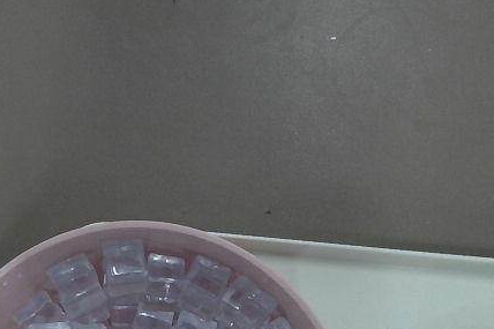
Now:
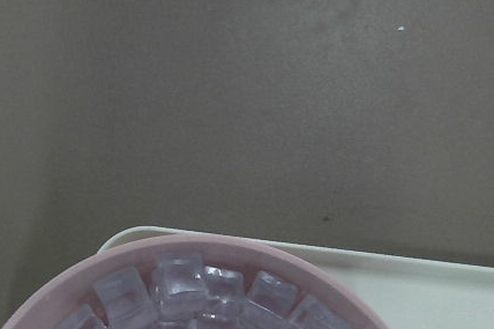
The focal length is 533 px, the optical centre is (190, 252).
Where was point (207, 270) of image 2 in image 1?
[152, 257]
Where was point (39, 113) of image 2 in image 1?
[5, 121]
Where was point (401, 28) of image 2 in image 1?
[333, 38]
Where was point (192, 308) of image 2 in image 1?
[136, 290]
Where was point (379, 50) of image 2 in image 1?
[313, 57]
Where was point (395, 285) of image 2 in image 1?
[332, 271]
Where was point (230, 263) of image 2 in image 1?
[171, 249]
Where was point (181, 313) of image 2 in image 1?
[126, 294]
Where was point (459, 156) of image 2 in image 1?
[388, 152]
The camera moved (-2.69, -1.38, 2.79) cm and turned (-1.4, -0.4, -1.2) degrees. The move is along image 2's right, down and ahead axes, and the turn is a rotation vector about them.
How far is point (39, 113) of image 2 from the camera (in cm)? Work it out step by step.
In image 1: (5, 121)
Lens distortion: small
With the camera's turn undone = (5, 121) rotated by (1.4, 0.4, 1.2) degrees = (11, 104)
Disparity in x = 11 − 39 = -28 px
Pixels from centre = 11 − 190 = -179 px
Depth = (focal length × move right − pixels from centre × move ahead) ÷ disparity = (533 × (-2.69) − (-179) × 2.79) ÷ (-28) = (-1433.77 − (-499.41)) ÷ (-28) = -934.36 ÷ (-28) = 33.4 cm
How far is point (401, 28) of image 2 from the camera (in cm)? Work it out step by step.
In image 1: (333, 38)
Lens distortion: small
With the camera's turn undone = (333, 38) rotated by (1.4, 0.4, 1.2) degrees = (343, 25)
Disparity in x = 343 − 401 = -58 px
Pixels from centre = 343 − 190 = 153 px
Depth = (focal length × move right − pixels from centre × move ahead) ÷ disparity = (533 × (-2.69) − 153 × 2.79) ÷ (-58) = (-1433.77 − 426.87) ÷ (-58) = -1860.64 ÷ (-58) = 32.1 cm
